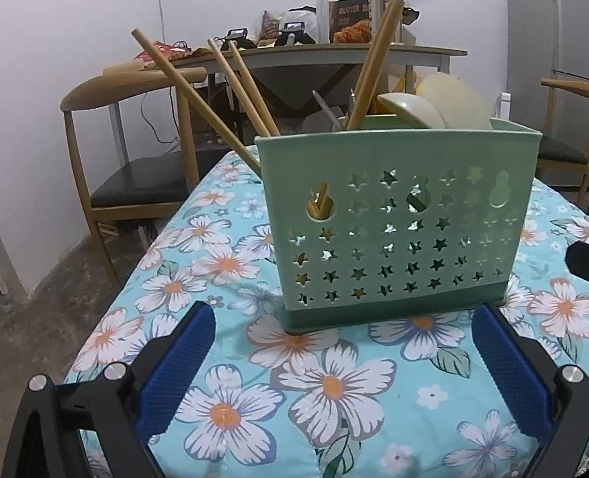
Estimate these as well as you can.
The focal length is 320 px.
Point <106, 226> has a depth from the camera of 148.1 cm.
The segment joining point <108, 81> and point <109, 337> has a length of 54.1 cm.
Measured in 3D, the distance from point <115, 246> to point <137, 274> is 126.1 cm.
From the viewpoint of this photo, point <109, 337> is 22.5 cm away.
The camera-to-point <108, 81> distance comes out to 51.5 cm.
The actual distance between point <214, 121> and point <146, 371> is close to 13.5 cm.
